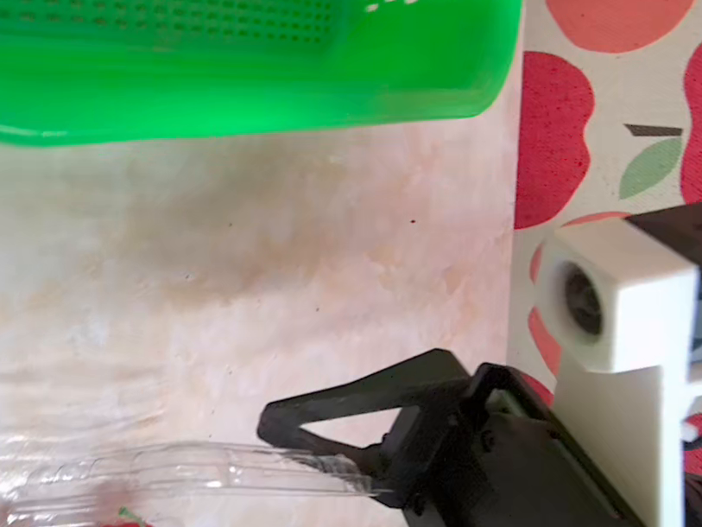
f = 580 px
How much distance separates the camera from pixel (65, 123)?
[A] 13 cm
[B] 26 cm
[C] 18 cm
[A]

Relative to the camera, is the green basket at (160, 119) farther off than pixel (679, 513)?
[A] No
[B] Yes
[A]

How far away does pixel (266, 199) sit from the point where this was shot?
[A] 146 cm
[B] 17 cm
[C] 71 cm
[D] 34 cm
[D]

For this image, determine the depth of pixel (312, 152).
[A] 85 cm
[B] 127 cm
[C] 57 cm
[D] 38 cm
[D]

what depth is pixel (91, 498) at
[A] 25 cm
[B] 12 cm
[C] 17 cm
[A]

